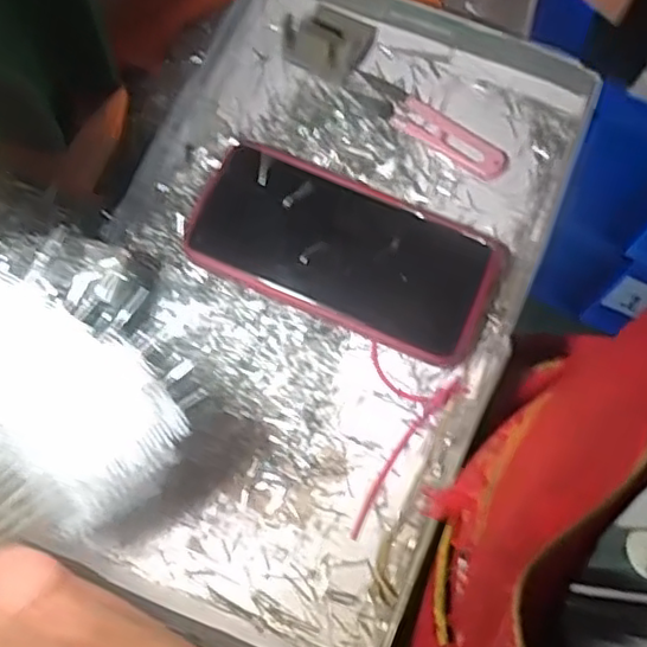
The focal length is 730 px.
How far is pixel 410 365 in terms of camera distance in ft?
1.280

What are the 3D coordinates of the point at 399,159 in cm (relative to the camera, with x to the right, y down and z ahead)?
(4.4, -9.5, 42.8)

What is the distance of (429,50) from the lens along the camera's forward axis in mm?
447

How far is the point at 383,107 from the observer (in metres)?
0.438

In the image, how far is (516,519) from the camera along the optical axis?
285 mm

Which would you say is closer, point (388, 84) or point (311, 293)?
point (311, 293)

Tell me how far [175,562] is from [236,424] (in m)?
0.074

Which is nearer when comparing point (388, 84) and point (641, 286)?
point (388, 84)

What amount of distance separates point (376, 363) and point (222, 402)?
0.084 m

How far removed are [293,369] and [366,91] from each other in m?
0.176

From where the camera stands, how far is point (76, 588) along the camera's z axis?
24.9cm

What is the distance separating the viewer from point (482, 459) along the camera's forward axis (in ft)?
1.073

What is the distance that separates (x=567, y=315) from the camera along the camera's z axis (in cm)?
112.7

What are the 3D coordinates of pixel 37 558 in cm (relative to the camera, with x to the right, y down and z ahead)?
(-10.1, 8.3, 25.3)

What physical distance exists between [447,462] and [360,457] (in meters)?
0.044

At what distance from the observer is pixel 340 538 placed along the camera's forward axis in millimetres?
358

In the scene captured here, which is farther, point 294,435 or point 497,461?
point 294,435

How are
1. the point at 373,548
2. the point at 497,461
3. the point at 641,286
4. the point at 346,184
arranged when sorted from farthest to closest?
the point at 641,286 → the point at 346,184 → the point at 373,548 → the point at 497,461

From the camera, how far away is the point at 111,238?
394 mm

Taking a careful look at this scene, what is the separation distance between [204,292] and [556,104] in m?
0.236

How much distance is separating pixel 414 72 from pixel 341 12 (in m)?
0.057

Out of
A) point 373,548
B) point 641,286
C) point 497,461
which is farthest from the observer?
point 641,286

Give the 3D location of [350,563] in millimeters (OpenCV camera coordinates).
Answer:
(13, 118, 354)
